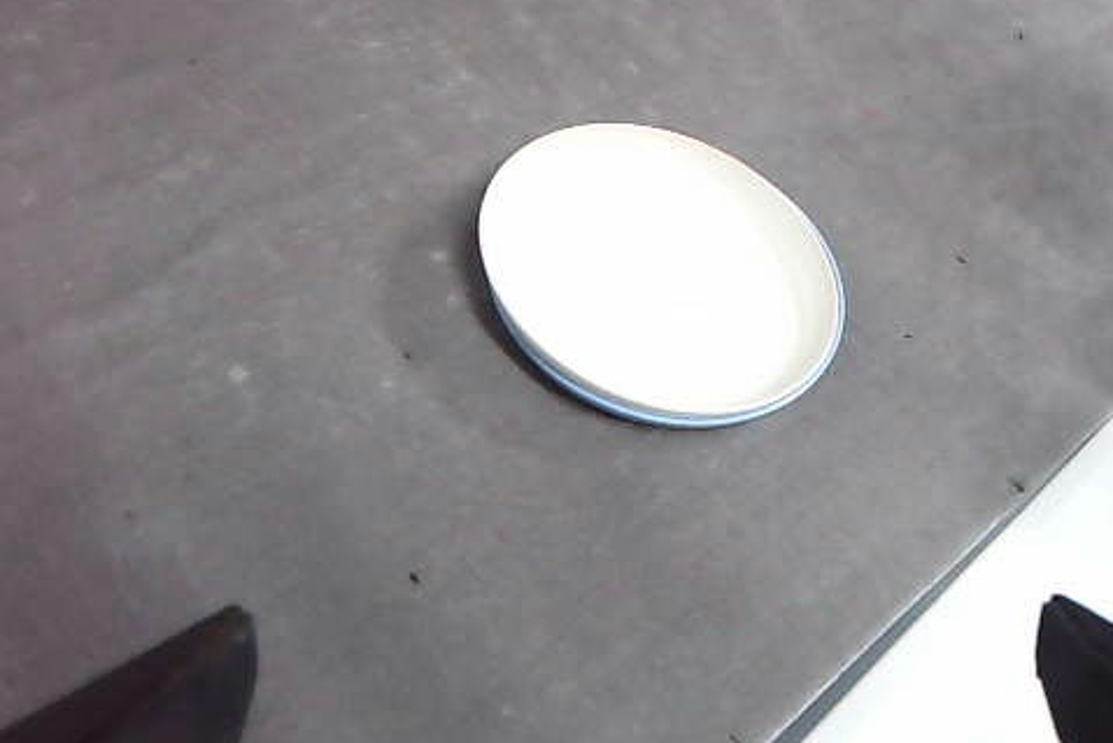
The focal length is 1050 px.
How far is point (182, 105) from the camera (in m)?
0.60
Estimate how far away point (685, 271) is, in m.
0.59
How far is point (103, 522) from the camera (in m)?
0.45
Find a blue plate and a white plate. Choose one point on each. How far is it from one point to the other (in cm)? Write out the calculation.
Blue plate: pixel (825, 359), depth ≈ 55.7 cm
White plate: pixel (657, 271), depth ≈ 58.8 cm
Offset across the image ≈ 10.1 cm
Depth offset = 58.8 - 55.7 = 3.1 cm
Total distance = √(offset across the image² + depth offset²) = √(10.1² + 3.1²) = 10.6 cm
